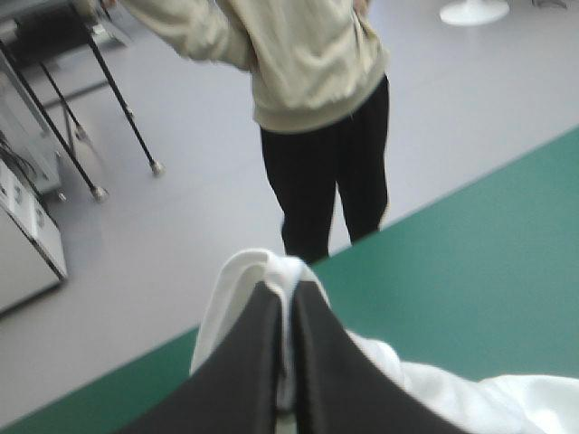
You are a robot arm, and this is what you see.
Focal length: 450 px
In this image, the depth of the surface at <15, 332> is roughly 2.17 meters.
A straight line from the surface at <562, 108> to the surface at <206, 90> would be 2.62 meters long.
The surface at <562, 108> lies at roughly 2.24 meters from the camera.
From the look of it, the surface at <206, 90> is 3.81 meters from the camera.
Of the surface at <51, 335> and the surface at <121, 76>, the shallower in depth is the surface at <51, 335>.
From the camera's viewpoint, the closer of the surface at <160, 247> and the surface at <445, 179> is the surface at <445, 179>.
Measured in 3D, the distance from the surface at <121, 76> to the surface at <445, 179> is 3.66 meters.
As the crow flies, the surface at <51, 335> to the surface at <160, 247> is 0.63 meters.
